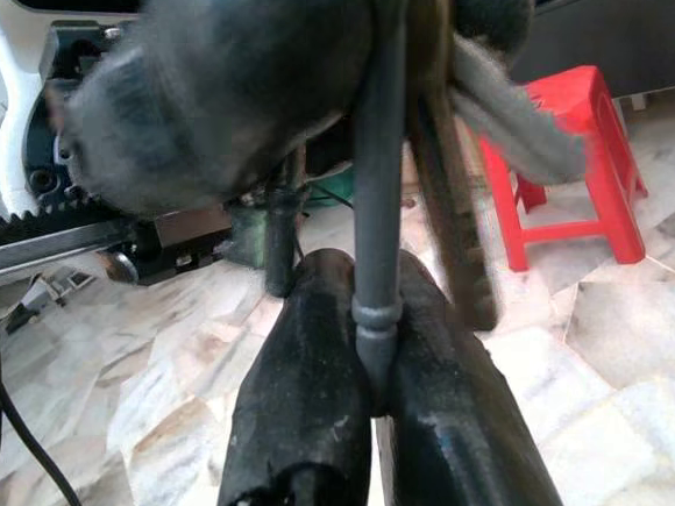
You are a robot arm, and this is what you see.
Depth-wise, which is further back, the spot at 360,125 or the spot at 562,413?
The spot at 562,413.

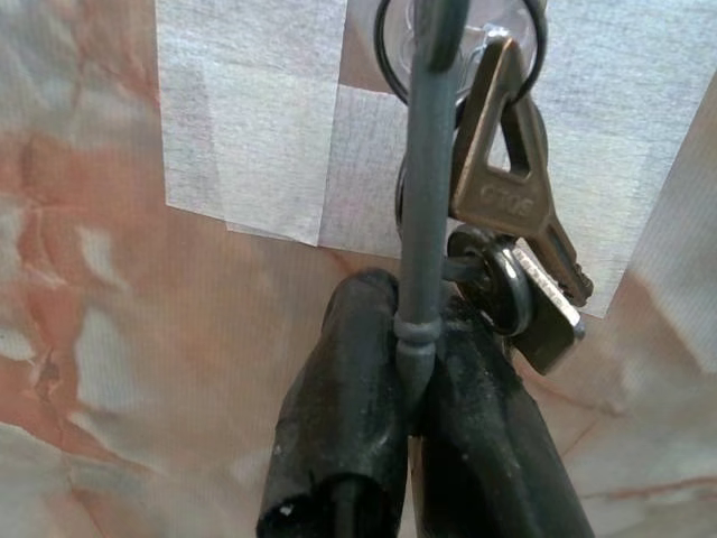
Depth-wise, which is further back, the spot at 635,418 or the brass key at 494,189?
The spot at 635,418.

